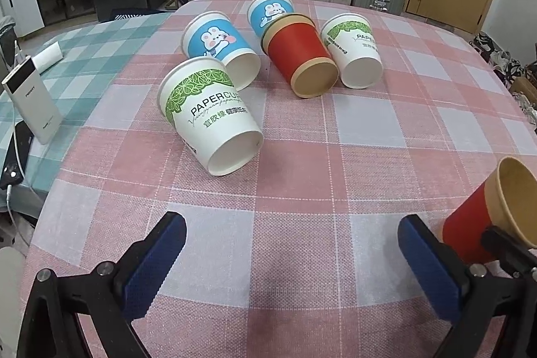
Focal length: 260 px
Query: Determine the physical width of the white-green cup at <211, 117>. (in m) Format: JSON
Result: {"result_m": 0.067}
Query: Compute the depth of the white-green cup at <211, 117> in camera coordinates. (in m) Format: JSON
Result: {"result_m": 0.205}
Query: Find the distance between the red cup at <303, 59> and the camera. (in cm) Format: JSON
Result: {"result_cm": 28.6}
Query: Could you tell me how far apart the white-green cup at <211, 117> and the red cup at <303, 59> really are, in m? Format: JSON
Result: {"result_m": 0.137}
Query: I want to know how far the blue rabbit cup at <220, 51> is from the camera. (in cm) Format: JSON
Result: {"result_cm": 28.0}
